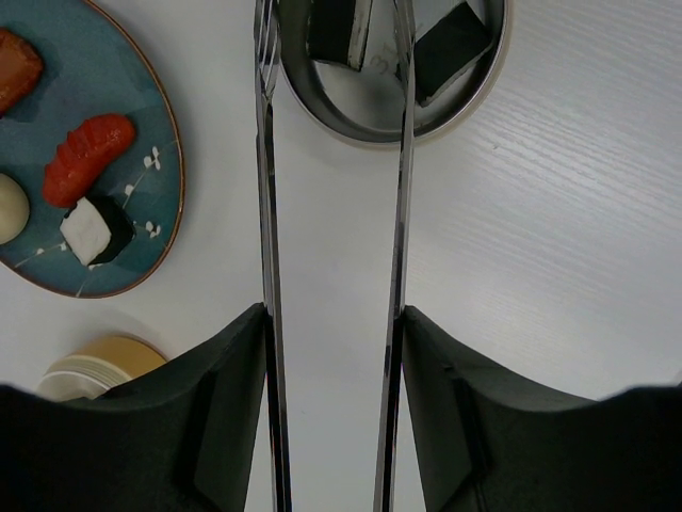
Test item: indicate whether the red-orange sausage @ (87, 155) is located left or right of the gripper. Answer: left
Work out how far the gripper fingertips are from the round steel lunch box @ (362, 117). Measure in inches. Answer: about 5.9 in
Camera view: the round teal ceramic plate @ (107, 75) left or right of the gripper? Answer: left
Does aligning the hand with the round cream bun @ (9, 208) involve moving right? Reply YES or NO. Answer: NO
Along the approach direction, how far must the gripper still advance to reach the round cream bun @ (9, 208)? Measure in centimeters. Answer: about 14.3 cm
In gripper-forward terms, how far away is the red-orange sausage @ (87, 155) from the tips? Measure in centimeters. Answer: about 14.8 cm
